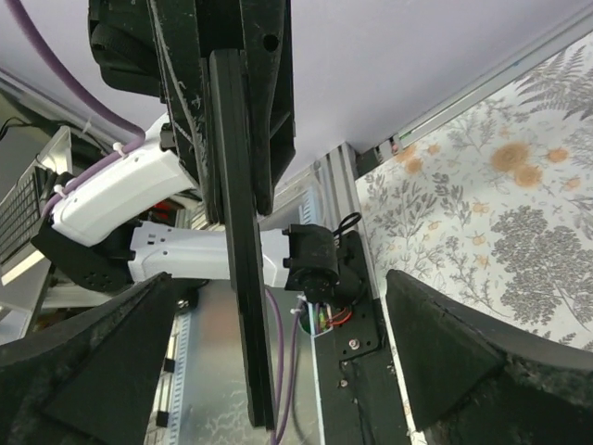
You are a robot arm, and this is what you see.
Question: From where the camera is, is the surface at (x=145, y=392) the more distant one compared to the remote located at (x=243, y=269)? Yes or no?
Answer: no

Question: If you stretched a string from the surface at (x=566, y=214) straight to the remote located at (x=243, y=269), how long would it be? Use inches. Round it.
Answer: 17 inches

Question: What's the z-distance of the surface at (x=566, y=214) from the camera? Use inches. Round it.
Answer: 18 inches

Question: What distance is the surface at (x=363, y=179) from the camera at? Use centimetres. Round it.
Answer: 70 centimetres

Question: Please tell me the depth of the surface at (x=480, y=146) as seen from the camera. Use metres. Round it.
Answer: 0.57 metres

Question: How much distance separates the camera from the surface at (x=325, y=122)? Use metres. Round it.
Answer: 0.75 metres

